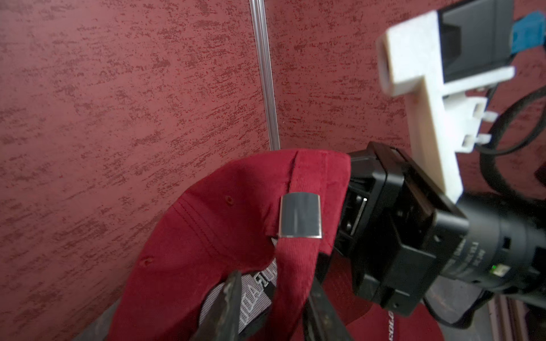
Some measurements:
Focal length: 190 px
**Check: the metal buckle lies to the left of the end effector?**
Nope.

